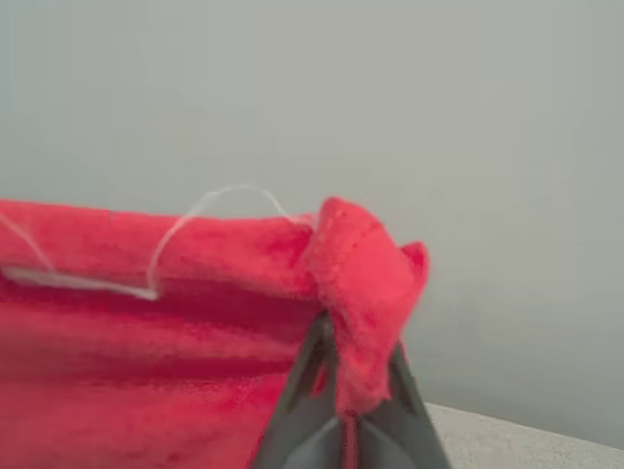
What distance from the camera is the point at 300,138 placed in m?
0.557

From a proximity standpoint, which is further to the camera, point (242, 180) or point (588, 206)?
point (242, 180)

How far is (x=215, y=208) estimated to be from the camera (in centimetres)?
64.6

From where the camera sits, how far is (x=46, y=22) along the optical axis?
573mm

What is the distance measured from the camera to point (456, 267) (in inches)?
23.13

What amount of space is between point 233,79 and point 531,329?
0.406 meters

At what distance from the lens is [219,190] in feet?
2.055

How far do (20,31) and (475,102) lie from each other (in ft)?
1.497

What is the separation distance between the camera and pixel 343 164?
55.8 cm

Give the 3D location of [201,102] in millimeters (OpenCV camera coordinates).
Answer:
(-108, -129, 569)

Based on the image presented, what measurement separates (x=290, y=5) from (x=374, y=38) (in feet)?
0.250

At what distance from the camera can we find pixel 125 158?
646 mm

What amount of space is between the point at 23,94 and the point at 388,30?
16.28 inches

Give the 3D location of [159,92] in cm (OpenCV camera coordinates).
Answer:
(-15.2, -14.0, 57.9)

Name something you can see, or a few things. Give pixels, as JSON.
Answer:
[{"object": "loose white thread", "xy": [151, 270]}]

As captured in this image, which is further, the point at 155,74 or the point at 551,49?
the point at 155,74

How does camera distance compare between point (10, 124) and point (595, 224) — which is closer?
point (595, 224)

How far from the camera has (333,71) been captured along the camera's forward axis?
50.7 centimetres
